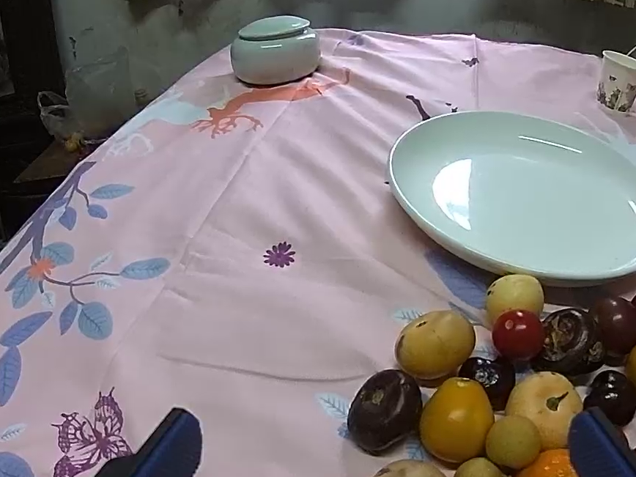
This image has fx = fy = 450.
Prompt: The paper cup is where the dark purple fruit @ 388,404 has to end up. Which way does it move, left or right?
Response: right

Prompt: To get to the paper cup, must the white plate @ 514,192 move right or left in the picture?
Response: right

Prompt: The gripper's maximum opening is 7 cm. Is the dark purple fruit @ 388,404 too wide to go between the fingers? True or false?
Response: false

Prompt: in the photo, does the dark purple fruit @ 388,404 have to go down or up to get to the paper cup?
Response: up

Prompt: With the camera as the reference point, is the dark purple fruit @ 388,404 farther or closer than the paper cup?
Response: closer

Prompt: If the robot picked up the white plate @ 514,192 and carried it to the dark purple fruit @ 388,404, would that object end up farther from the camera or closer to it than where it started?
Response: closer

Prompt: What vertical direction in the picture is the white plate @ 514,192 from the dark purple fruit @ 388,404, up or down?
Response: up

